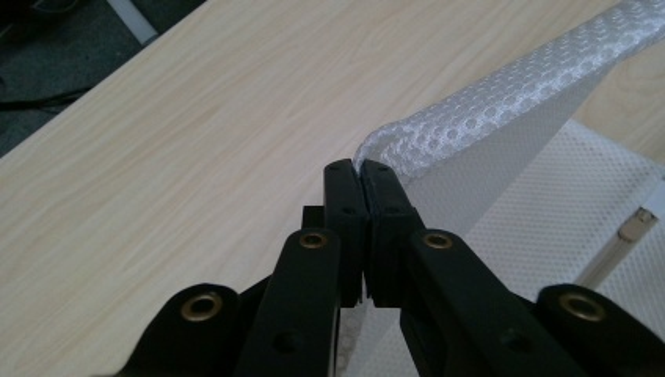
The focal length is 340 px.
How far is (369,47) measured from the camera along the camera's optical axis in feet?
0.987

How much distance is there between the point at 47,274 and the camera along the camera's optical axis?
0.269 metres

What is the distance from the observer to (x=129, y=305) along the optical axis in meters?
0.253

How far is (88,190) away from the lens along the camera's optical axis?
290mm

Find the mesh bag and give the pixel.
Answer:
[485, 117]

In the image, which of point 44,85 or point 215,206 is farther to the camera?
point 44,85

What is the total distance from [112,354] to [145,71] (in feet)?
0.809

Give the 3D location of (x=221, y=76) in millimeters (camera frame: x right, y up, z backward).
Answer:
(-102, 103, -311)

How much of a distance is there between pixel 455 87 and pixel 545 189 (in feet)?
0.342

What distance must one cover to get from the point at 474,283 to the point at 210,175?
0.832 ft

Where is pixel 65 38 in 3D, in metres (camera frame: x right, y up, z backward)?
(-0.949, 0.532, -1.197)

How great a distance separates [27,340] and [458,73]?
15.55 inches

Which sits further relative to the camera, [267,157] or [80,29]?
[80,29]

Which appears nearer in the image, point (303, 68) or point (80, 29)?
point (303, 68)

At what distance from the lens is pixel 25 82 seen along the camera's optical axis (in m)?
1.154

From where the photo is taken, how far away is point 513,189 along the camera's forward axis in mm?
242

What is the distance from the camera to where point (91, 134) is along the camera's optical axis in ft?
1.014

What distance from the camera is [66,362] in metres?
0.246
